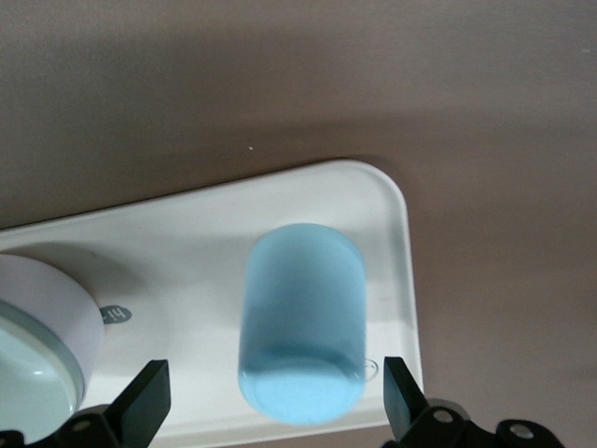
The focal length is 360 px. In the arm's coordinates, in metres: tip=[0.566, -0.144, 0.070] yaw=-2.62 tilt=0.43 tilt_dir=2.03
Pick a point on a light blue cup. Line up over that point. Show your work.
Light blue cup: at (303, 322)
Going straight down, the gripper lands at: (278, 364)
Gap right in the image ≈ 0.011 m
Gap up in the image ≈ 0.026 m
Image right, in the arm's axes = (cos(yaw), sin(yaw)) = (cos(-2.62), sin(-2.62)) = (-0.867, -0.498)
Image up, in the arm's axes = (-sin(yaw), cos(yaw)) = (0.498, -0.867)
Move = gap right * image right + gap up * image up = 0.011 * (-0.867, -0.498) + 0.026 * (0.498, -0.867) = (0.003, -0.028) m
New position = tip + move = (0.566, -0.144) + (0.003, -0.028) = (0.569, -0.172) m
Distance to move = sqrt(0.003^2 + (-0.028)^2) = 0.028 m
Lined up to begin with (within 0.02 m)? 0.028 >= 0.02, so no
